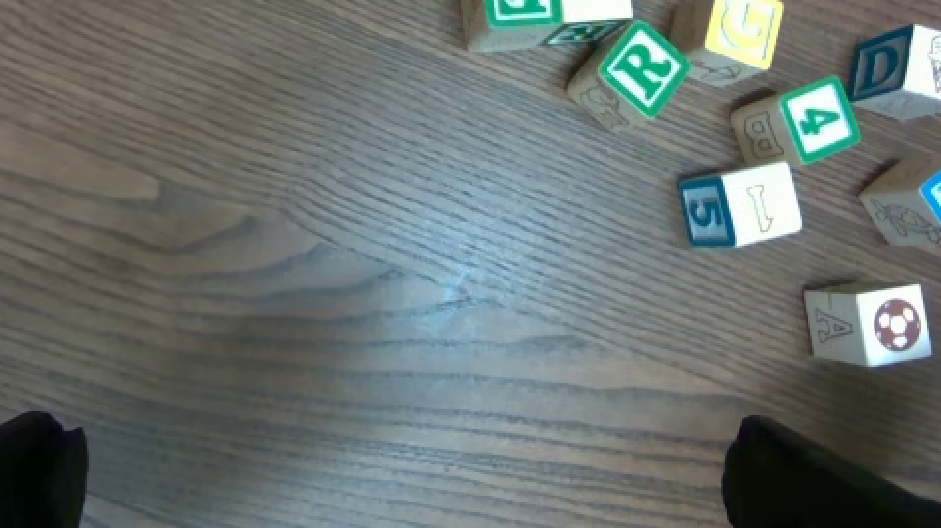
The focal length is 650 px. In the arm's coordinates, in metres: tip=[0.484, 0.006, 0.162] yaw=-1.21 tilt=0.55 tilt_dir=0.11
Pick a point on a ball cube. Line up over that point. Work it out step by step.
Ball cube: pixel (866, 318)
Where the gripper would land: (317, 337)
Error right in the image ≈ 0.219 m
Error up in the image ≈ 0.008 m
Image right, in the arm's axes = (cos(yaw), sin(yaw)) = (cos(-1.21), sin(-1.21)) = (0.353, -0.936)
Image up, in the arm's axes = (-sin(yaw), cos(yaw)) = (0.936, 0.353)
Move = error right × image right + error up × image up = 0.219 × (0.353, -0.936) + 0.008 × (0.936, 0.353) = (0.085, -0.202) m
Goal = tip + move = (0.484, 0.006) + (0.085, -0.202) = (0.569, -0.196) m
Distance to move = √(0.085² + (-0.202)²) = 0.219 m
Lined up before moving (within 0.02 m)? 0.219 ≥ 0.02, so no
